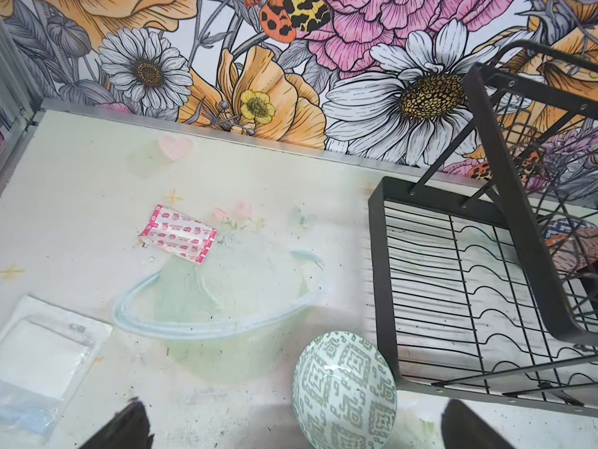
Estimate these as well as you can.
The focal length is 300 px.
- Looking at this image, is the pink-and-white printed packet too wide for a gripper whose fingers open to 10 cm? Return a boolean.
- False
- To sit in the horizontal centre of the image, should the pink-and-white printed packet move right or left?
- Right
